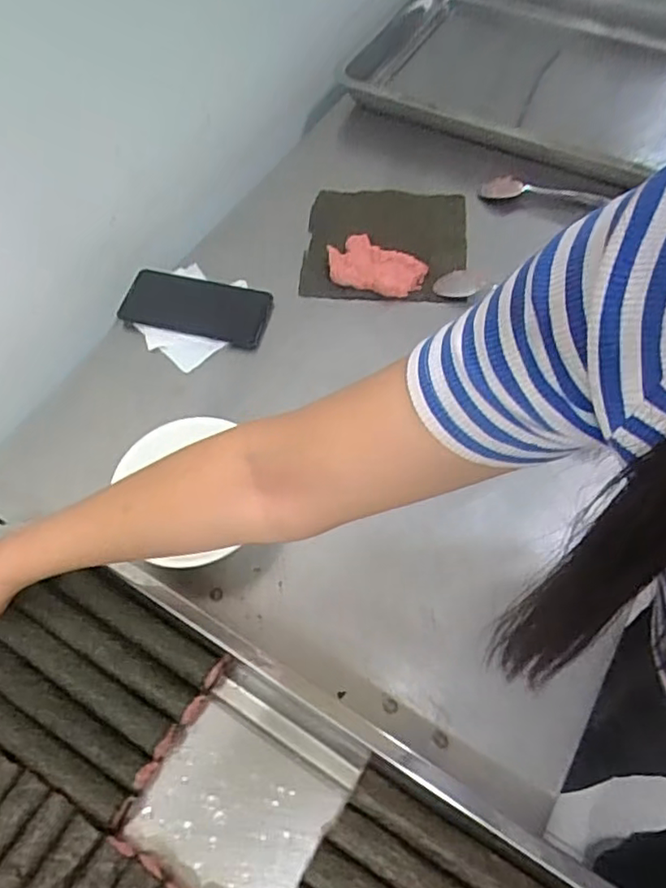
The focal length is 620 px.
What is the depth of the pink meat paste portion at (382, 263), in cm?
74.5
